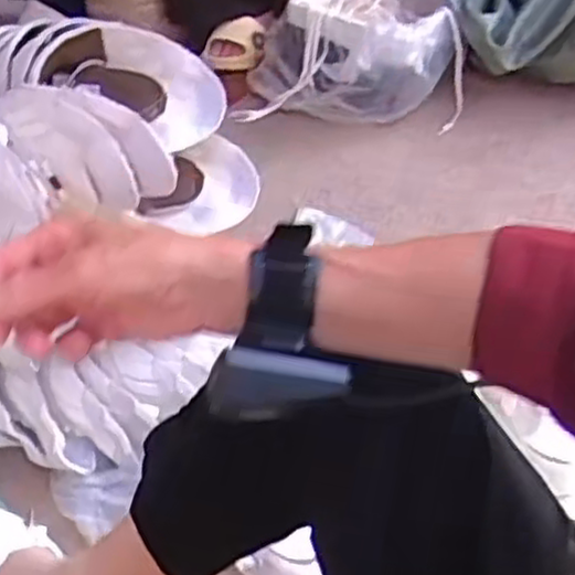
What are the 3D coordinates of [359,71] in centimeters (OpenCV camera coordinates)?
(11.9, -36.1, 136.3)

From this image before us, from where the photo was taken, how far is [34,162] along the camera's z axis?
72.2 centimetres

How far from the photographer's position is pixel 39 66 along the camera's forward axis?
83.7cm

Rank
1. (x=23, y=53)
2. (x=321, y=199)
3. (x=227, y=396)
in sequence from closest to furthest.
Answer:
(x=227, y=396) → (x=23, y=53) → (x=321, y=199)

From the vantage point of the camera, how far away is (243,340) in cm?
42.7

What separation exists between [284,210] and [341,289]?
880 millimetres

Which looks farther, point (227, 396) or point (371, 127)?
point (371, 127)

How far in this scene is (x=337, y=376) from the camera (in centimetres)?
42.7

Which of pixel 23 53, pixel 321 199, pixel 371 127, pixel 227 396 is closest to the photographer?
pixel 227 396

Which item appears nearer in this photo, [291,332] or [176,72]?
[291,332]

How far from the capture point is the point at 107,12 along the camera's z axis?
5.020ft

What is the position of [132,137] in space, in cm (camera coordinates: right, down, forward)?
(-13.6, -13.2, 70.6)

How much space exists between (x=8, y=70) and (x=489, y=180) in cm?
84.8

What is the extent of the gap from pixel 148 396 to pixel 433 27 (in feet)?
3.050

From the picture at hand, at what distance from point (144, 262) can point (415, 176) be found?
104.3 centimetres

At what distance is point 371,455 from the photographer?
0.572 m

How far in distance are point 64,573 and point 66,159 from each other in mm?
371

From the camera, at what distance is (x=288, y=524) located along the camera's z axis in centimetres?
58.6

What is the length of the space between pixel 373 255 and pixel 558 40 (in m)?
1.236

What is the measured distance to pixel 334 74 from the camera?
1405 millimetres

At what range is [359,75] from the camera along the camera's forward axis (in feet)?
4.488

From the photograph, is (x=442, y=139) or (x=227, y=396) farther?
(x=442, y=139)

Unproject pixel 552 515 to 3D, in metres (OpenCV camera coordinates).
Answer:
(0.150, 0.130, 0.478)
